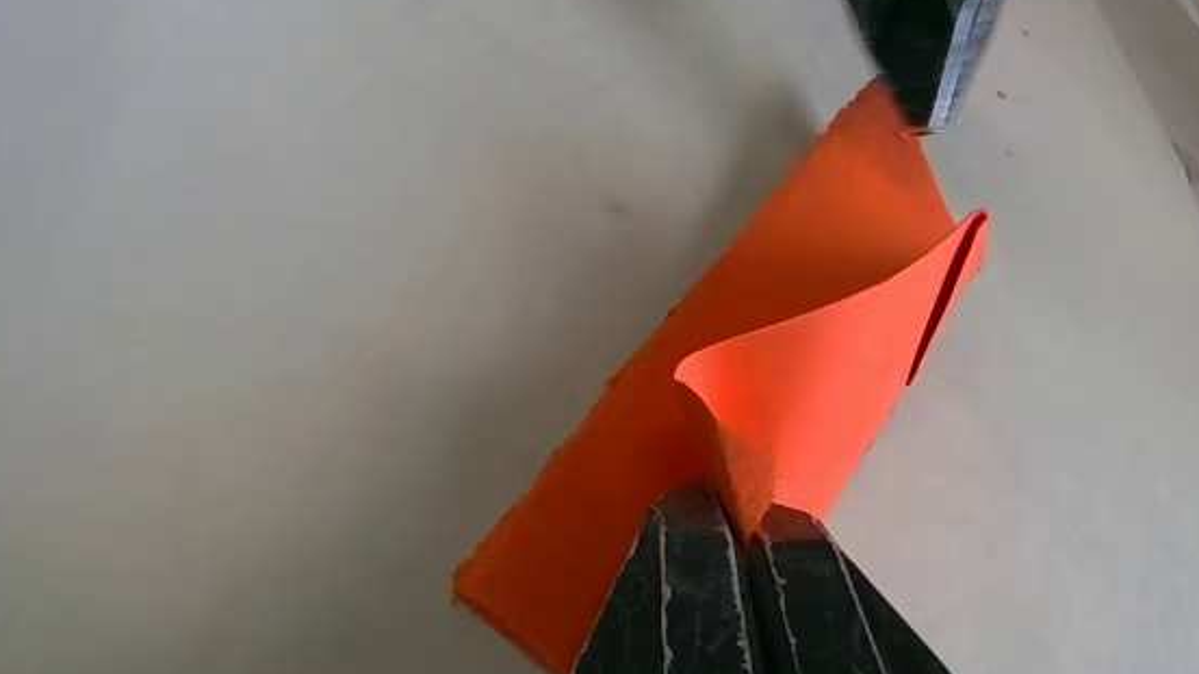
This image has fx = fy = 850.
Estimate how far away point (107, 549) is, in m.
0.073
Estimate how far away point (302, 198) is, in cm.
10.2
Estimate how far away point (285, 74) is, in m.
0.107
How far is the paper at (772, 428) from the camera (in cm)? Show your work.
True span: about 3.6 cm
Opposite edges: (657, 330), (840, 487)
Span in pixels = sqrt((840 - 657)^2 + (487 - 330)^2) = 241 px
Depth = focal length * true span / span in pixels = 850 * 3.6 / 241 = 12.7 cm
